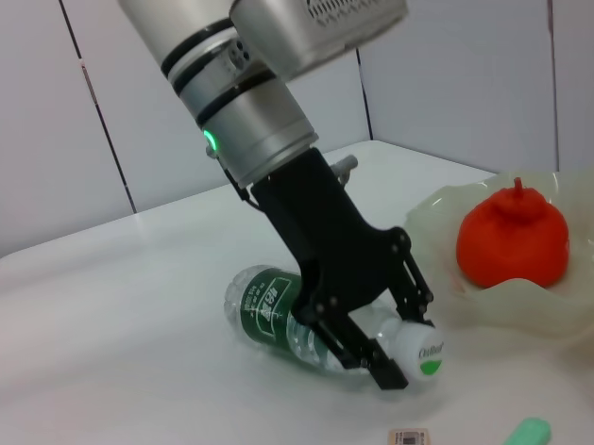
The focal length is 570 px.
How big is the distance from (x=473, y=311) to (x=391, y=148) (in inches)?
19.58

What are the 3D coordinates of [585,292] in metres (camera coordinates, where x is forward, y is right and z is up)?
(0.420, 0.211, -0.052)

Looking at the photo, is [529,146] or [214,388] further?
[529,146]

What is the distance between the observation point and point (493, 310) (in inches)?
15.13

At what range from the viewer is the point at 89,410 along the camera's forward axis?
0.418 meters

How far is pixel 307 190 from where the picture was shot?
305 mm

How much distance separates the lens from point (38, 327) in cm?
55.9

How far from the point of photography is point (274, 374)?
1.349 ft

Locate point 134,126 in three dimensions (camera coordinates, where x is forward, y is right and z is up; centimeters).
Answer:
(79.9, -22.5, 13.3)

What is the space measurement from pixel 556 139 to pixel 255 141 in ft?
1.316

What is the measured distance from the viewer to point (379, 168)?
796 mm

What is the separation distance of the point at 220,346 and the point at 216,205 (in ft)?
1.183

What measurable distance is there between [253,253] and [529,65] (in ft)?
1.126

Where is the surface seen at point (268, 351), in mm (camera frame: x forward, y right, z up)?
(439, -22, -99)

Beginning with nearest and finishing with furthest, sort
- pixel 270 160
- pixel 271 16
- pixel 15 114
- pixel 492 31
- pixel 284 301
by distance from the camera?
pixel 271 16 < pixel 270 160 < pixel 284 301 < pixel 492 31 < pixel 15 114

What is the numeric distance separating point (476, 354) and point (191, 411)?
0.647ft

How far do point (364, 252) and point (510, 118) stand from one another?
1.297 ft

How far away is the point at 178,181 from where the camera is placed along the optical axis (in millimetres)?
848

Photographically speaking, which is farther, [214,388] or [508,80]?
[508,80]

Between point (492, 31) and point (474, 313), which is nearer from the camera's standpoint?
point (474, 313)

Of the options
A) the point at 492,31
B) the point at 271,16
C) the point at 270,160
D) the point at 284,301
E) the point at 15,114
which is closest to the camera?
the point at 271,16

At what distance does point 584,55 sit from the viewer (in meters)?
0.520

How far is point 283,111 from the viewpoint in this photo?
0.307 m
